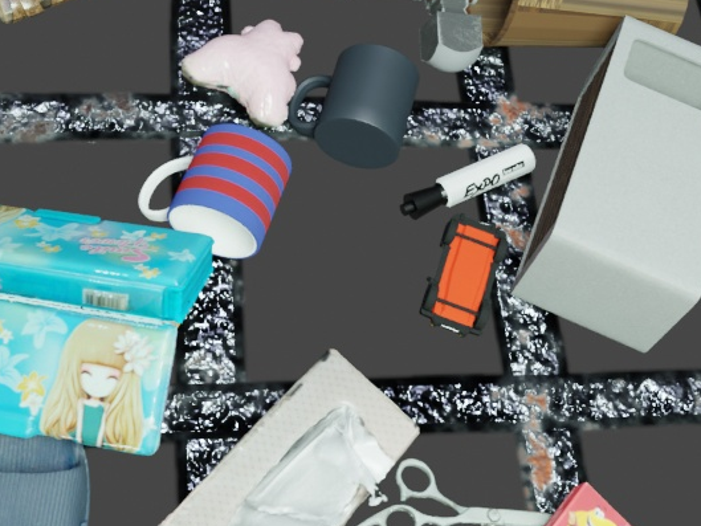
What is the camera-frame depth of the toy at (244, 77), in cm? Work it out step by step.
Edges: (183, 58), (285, 121)
Actual size across the line of sight ≈ 10.0 cm
Size in the image = sqrt((285 - 183)^2 + (121 - 58)^2) = 120 px
Focal length ≈ 1220 px
Depth = focal length * actual size / size in the image = 1220 * 10.0 / 120 = 101.7 cm
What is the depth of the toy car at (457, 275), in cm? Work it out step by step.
Edges: (479, 222), (449, 330)
Actual size across the line of sight ≈ 8.8 cm
Size in the image = sqrt((479 - 449)^2 + (330 - 222)^2) = 112 px
Depth = focal length * actual size / size in the image = 1220 * 8.8 / 112 = 95.9 cm
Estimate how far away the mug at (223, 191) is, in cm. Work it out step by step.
Edges: (147, 178), (263, 241)
Actual size across the line of sight ≈ 10.3 cm
Size in the image = sqrt((263 - 147)^2 + (241 - 178)^2) = 132 px
Depth = focal length * actual size / size in the image = 1220 * 10.3 / 132 = 95.2 cm
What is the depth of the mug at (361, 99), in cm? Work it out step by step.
Edges: (289, 105), (412, 105)
Actual size across the line of sight ≈ 10.3 cm
Size in the image = 412 - 289 = 123 px
Depth = focal length * actual size / size in the image = 1220 * 10.3 / 123 = 102.2 cm
